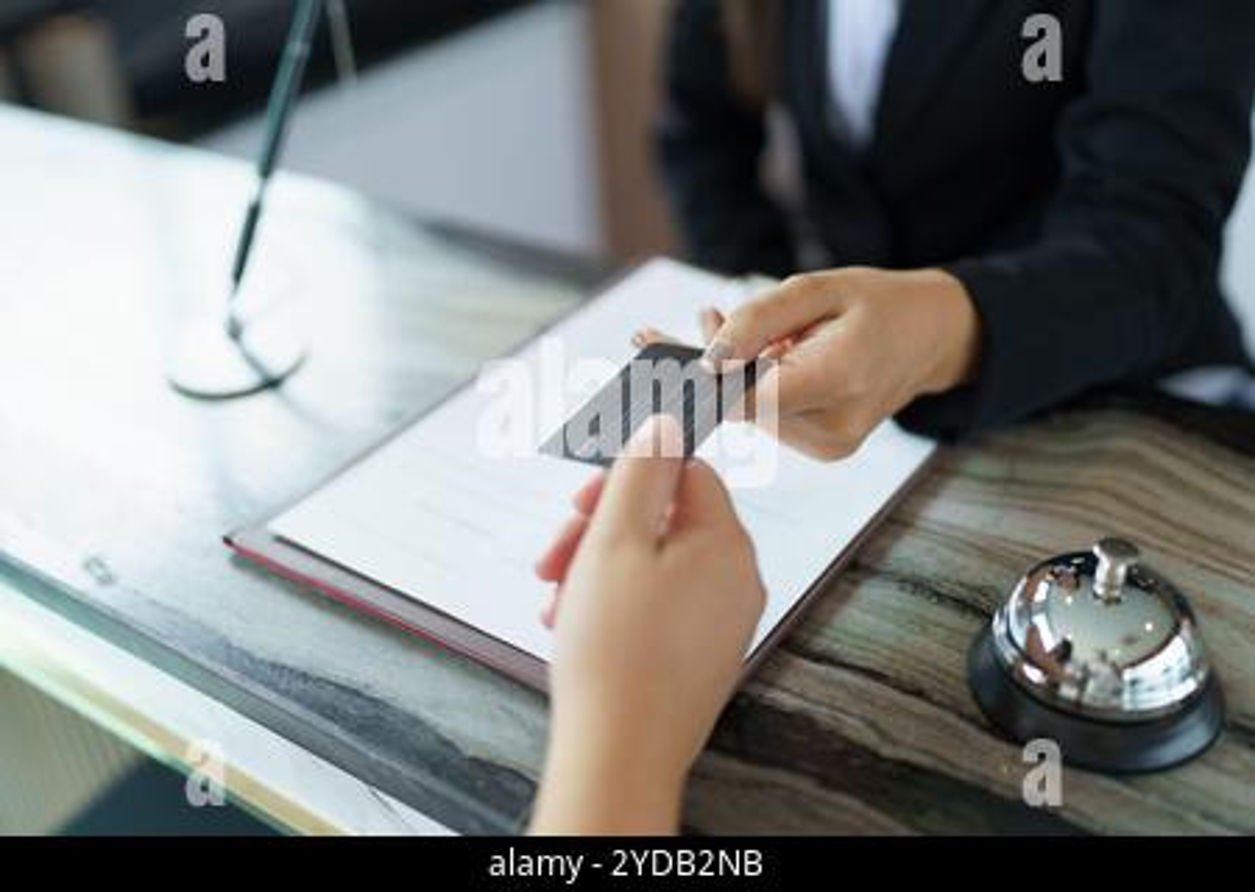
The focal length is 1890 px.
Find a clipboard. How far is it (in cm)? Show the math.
Location: (489, 642)
Edges: (238, 553), (930, 464)
Apparent size = √((930 − 238)² + (553 − 464)²) = 698 px
True size ≈ 27.0 cm
Depth = focal length × true size / apparent size = 1890 × 27.0 / 698 = 73.1 cm
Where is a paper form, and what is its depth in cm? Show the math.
Location: (522, 494)
Edges: (271, 522), (930, 444)
Apparent size = √((930 − 271)² + (522 − 444)²) = 664 px
True size ≈ 27.4 cm
Depth = focal length × true size / apparent size = 1890 × 27.4 / 664 = 78.0 cm
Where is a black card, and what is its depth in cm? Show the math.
Location: (653, 397)
Edges: (542, 447), (762, 363)
Apparent size = √((762 − 542)² + (447 − 363)²) = 235 px
True size ≈ 8.9 cm
Depth = focal length × true size / apparent size = 1890 × 8.9 / 235 = 71.6 cm
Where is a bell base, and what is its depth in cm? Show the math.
Location: (1094, 731)
Edges: (974, 695), (1208, 745)
Apparent size = √((1208 − 974)² + (745 − 695)²) = 239 px
True size ≈ 8.3 cm
Depth = focal length × true size / apparent size = 1890 × 8.3 / 239 = 65.6 cm
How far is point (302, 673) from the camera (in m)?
0.71
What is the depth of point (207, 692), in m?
0.72
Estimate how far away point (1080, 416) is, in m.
0.83
